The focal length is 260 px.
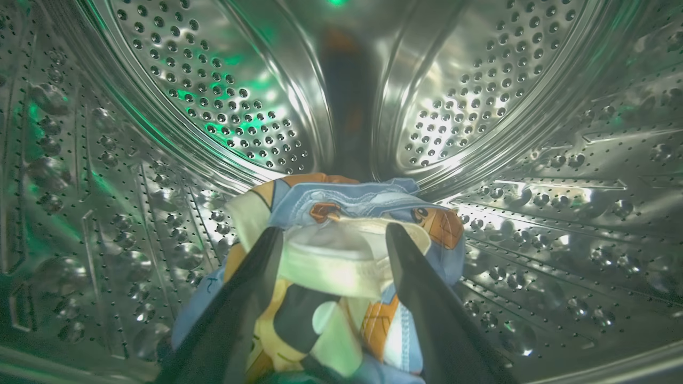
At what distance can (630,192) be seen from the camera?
0.187 m

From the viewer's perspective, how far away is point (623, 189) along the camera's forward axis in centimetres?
18.8
